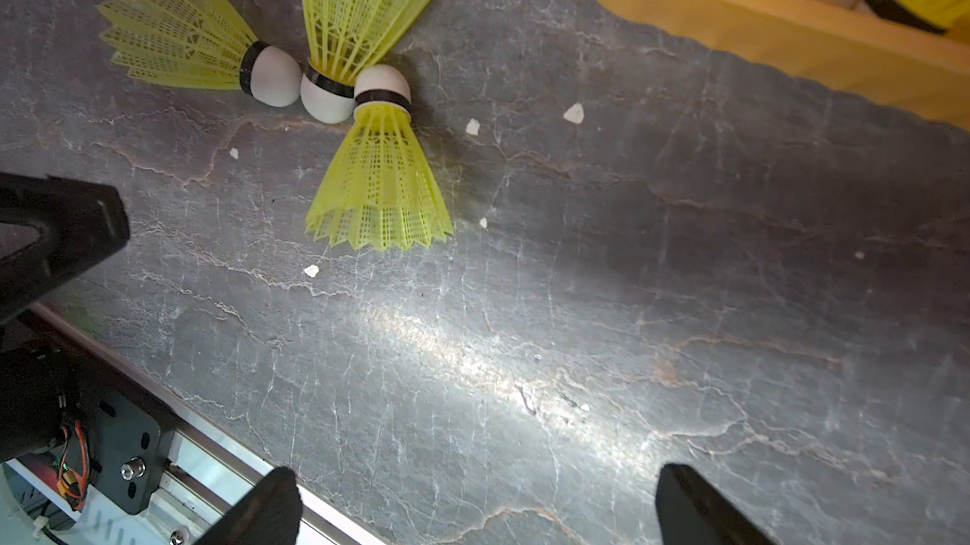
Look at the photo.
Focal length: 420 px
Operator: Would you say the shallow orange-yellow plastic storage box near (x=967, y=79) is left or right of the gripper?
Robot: Right.
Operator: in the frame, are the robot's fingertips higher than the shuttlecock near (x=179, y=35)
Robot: No.
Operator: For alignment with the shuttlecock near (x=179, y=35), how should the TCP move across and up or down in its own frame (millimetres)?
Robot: Left: 142 mm and up: 86 mm.
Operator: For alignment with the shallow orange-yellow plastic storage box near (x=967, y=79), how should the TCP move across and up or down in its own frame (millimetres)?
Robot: Right: 126 mm and up: 77 mm.
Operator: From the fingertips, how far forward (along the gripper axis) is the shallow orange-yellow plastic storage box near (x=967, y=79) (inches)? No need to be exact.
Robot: 2 in.
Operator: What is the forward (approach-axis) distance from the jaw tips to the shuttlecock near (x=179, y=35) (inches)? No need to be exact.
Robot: 6 in.
